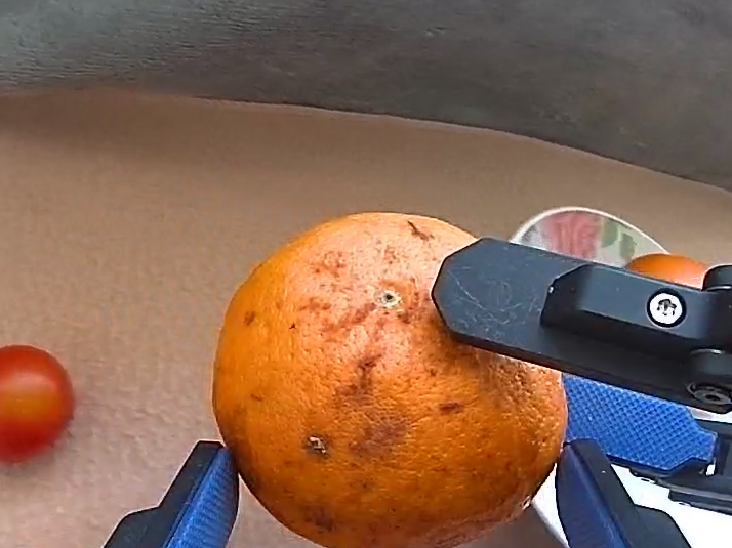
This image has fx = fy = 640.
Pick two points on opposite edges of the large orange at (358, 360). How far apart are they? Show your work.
Actual size ≈ 6.4 cm
Edge pixels: (285, 245), (471, 538)
Size in pixels = √((471 - 285)² + (538 - 245)²) = 347 px
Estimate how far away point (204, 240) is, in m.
0.222
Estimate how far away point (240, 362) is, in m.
0.110
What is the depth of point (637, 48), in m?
0.254
